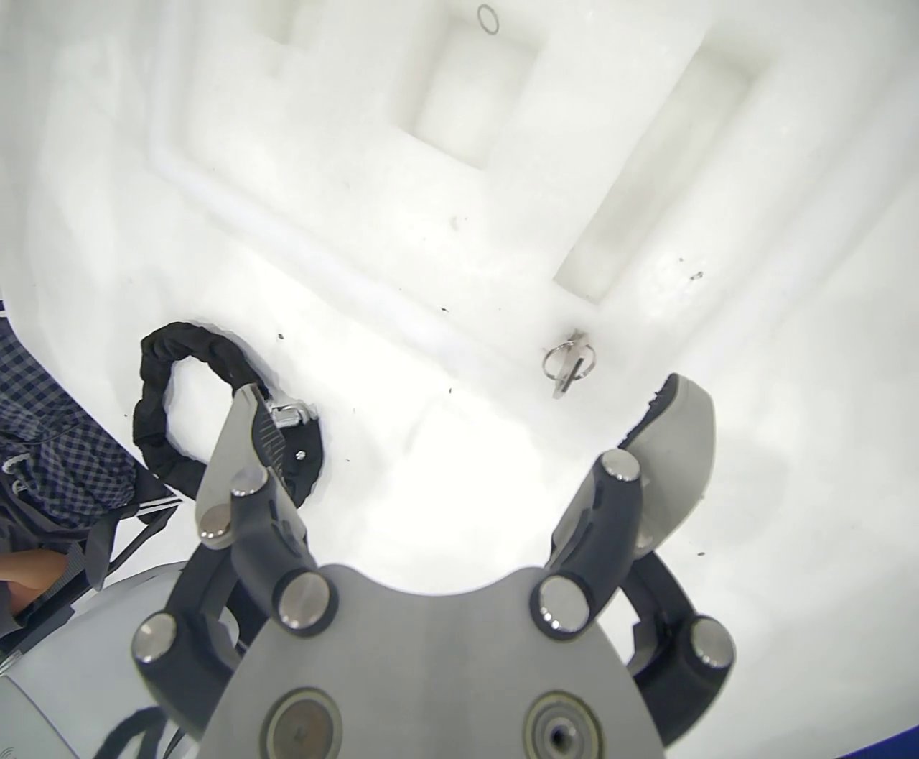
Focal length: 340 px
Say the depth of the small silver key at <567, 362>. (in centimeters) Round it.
15 centimeters.
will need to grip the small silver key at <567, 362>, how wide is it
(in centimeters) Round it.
2 centimeters.
